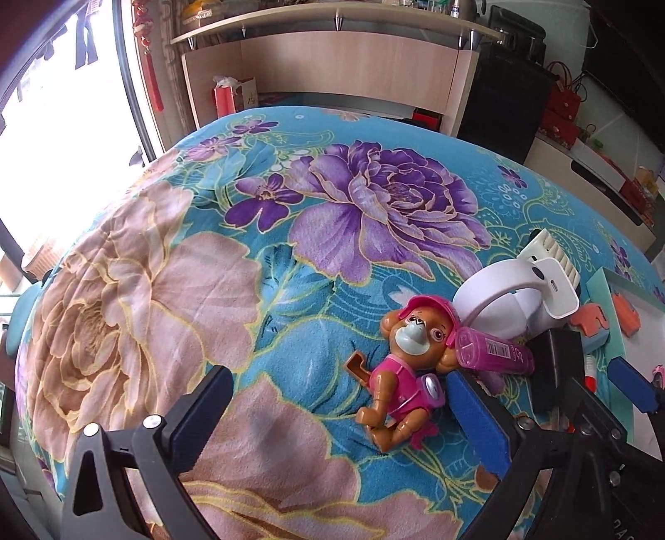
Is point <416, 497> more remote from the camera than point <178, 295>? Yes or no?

no

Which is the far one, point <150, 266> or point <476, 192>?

point <476, 192>

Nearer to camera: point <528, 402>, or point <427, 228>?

point <528, 402>

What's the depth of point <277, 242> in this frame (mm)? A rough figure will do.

177 mm

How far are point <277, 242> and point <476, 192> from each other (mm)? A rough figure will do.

212 mm

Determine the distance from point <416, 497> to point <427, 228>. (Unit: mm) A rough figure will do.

189 mm

